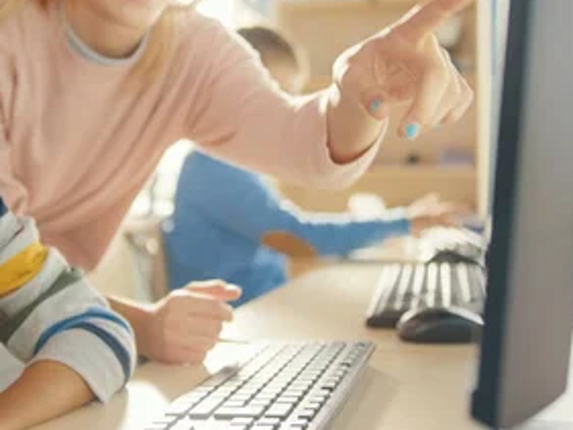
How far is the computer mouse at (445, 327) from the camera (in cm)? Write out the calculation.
Edges: (397, 325), (482, 325)
Physical span: about 8.8 cm
Span in pixels = 482 - 397 = 85 px
Focal length: about 990 px
Distance = focal length * physical span / span in pixels = 990 * 8.8 / 85 = 102.5 cm
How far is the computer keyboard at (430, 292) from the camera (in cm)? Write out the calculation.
Edges: (372, 298), (484, 288)
Physical span: about 14.3 cm
Span in pixels = sqrt((484 - 372)^2 + (298 - 288)^2) = 112 px
Distance = focal length * physical span / span in pixels = 990 * 14.3 / 112 = 126.4 cm
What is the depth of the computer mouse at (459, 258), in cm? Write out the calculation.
Edges: (429, 258), (484, 262)
Physical span: about 8.7 cm
Span in pixels = sqrt((484 - 429)^2 + (262 - 258)^2) = 55 px
Distance = focal length * physical span / span in pixels = 990 * 8.7 / 55 = 156.6 cm
